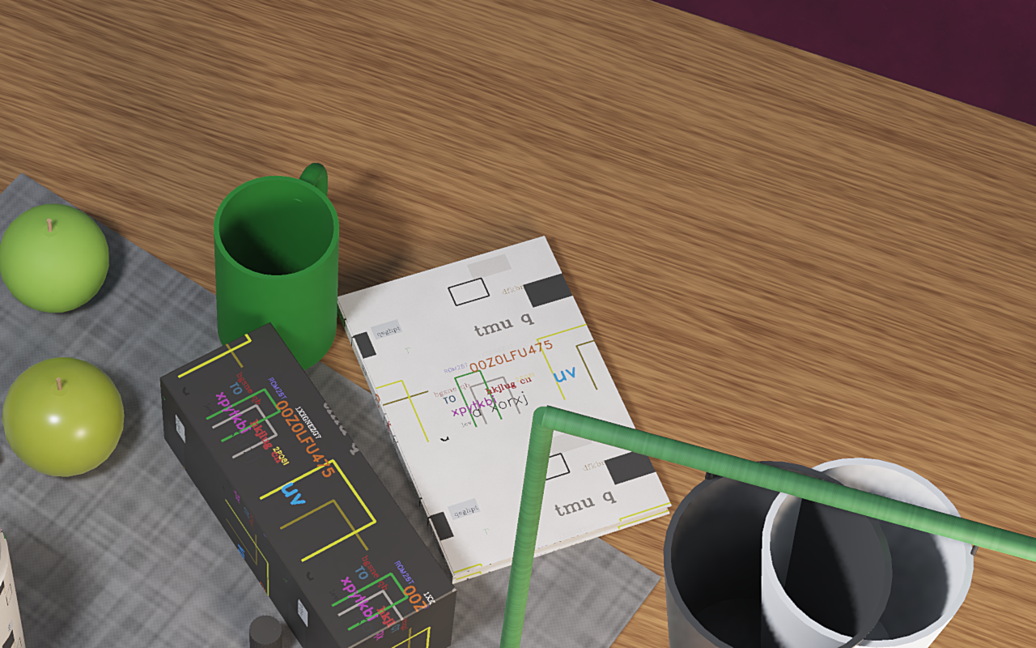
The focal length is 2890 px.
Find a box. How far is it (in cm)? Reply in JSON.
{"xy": [303, 500], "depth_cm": 157.0}
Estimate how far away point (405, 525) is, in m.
1.567
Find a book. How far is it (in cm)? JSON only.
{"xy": [480, 396], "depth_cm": 168.2}
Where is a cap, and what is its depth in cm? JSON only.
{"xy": [265, 633], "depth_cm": 157.9}
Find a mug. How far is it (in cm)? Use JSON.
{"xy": [279, 245], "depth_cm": 169.6}
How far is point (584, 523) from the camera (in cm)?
164.3
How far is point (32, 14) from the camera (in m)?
1.822
